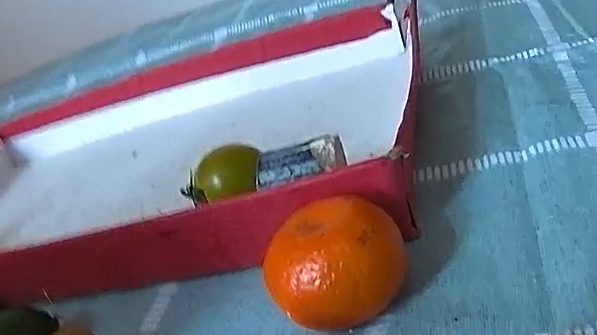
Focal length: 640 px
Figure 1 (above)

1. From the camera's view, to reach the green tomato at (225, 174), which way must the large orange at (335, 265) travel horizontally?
left
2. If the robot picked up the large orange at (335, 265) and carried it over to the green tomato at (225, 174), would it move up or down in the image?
up
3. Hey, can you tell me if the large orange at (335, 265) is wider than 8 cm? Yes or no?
no
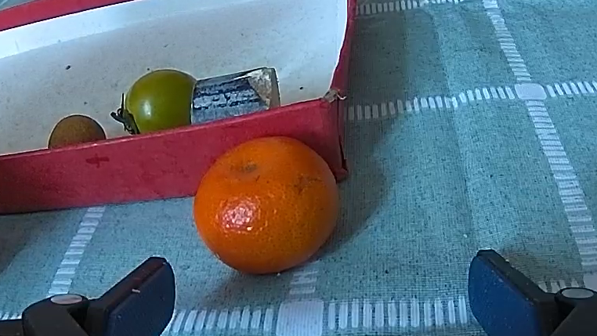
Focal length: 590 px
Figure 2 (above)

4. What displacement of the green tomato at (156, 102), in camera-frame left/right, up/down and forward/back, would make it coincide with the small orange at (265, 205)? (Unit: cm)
right: 5.1 / down: 3.3 / back: 6.5
